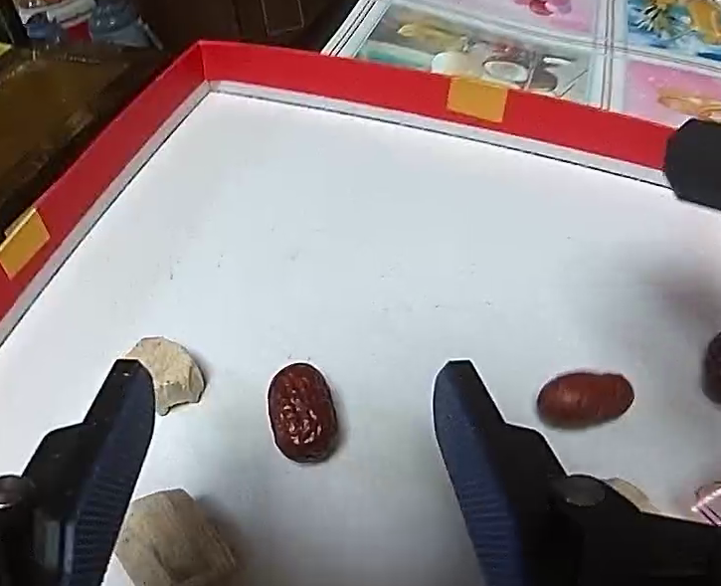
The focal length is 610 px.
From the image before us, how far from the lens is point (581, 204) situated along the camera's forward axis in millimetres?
231

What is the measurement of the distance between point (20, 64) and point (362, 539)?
1.062m

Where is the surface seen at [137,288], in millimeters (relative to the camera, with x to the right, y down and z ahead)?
(-80, -1, 212)

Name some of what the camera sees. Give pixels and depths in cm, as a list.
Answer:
- wrinkled red date [301, 426]: 16.4 cm
- wooden chair [3, 125]: 78.4 cm

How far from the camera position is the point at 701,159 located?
115 millimetres

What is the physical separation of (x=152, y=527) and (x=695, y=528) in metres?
0.119

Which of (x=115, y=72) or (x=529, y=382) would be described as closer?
(x=529, y=382)

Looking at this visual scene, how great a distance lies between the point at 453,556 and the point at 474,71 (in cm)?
23.7

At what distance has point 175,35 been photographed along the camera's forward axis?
4.987 feet

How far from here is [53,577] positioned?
0.066m

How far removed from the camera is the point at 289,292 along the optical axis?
0.209 metres

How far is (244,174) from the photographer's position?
0.807 feet

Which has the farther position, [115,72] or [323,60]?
[115,72]

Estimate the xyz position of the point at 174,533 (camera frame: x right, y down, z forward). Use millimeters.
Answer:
(-44, 61, 139)

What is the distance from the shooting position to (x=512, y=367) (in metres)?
0.190

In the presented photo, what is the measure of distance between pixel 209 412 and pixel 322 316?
4.9 centimetres

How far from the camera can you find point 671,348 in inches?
7.50

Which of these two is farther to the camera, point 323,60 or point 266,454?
point 323,60
